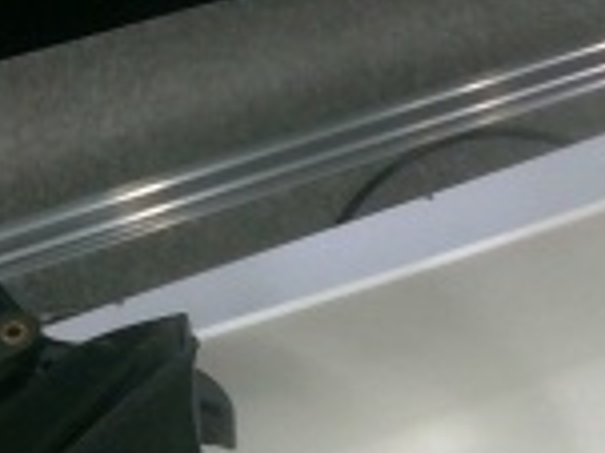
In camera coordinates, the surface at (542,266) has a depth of 9.1 in.
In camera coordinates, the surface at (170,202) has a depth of 50.9 in.
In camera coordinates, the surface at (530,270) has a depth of 9.1 in.
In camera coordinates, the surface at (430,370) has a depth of 10.1 in.
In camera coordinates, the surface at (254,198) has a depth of 49.7 in.
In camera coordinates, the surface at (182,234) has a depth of 49.4 in.
